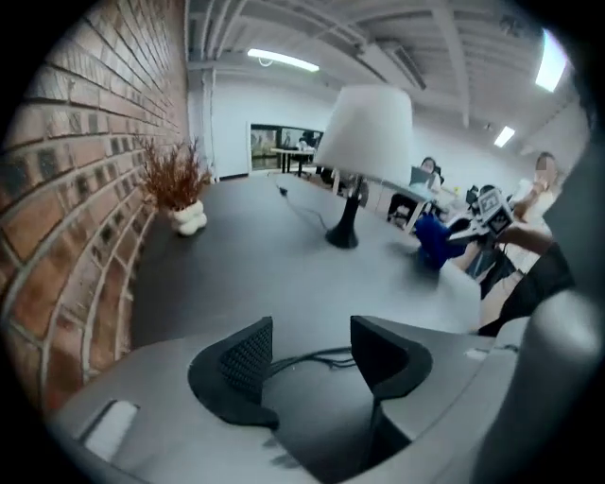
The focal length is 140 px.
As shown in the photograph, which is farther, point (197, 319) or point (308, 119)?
point (308, 119)

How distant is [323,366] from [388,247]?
1.179ft

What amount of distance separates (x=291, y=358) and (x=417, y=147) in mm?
5177

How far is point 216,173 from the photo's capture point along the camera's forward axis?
115.20 inches

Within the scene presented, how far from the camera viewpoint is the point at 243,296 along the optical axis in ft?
0.784

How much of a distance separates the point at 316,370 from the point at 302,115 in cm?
480.7

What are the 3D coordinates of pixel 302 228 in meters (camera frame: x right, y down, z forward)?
(-0.012, -0.046, 0.431)

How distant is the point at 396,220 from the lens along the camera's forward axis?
86.66 inches

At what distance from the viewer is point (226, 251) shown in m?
0.321

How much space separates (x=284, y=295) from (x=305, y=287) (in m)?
0.044

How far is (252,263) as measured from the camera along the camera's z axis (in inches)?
11.95

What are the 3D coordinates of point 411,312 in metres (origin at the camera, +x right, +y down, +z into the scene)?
(0.209, 0.139, 0.232)

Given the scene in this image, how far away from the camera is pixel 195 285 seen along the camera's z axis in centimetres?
23.9

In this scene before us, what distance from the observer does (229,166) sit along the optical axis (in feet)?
9.933

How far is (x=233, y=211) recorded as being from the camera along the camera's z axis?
1.570 ft

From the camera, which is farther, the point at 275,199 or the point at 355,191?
the point at 275,199

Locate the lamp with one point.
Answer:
(365, 132)

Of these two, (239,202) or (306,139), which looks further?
(306,139)
